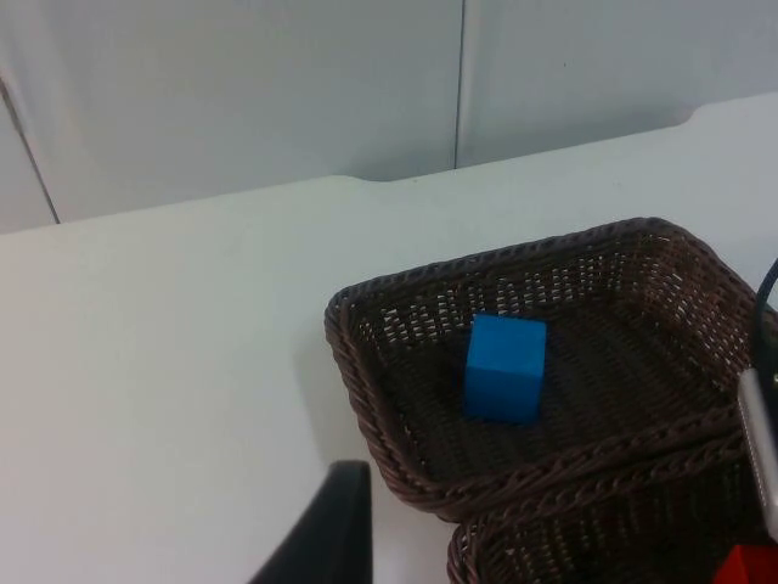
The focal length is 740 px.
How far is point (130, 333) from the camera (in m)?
0.593
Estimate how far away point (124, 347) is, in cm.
58.2
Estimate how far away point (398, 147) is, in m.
0.757
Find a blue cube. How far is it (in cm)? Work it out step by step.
Location: (506, 355)
Endpoints: (498, 420), (511, 318)
Apparent size = √((511 − 498)² + (420 − 318)²) = 103 px
Physical size ≈ 7.0 cm
Depth = focal length × physical size / apparent size = 740 × 7.0 / 103 = 50.3 cm
